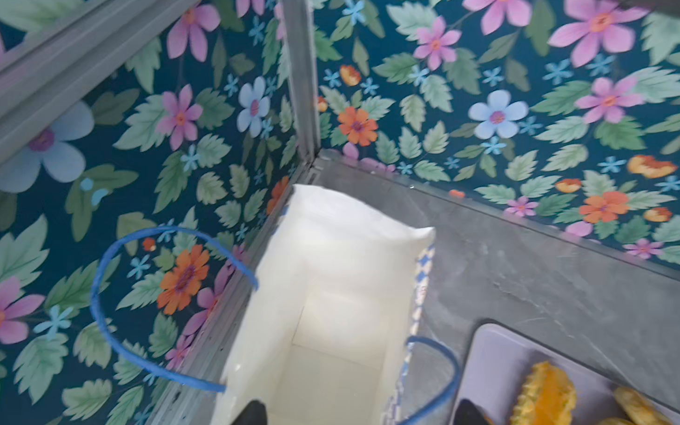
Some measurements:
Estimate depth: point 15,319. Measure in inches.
roughly 11.5 inches
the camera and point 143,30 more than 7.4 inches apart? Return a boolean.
true
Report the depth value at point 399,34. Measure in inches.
roughly 20.1 inches
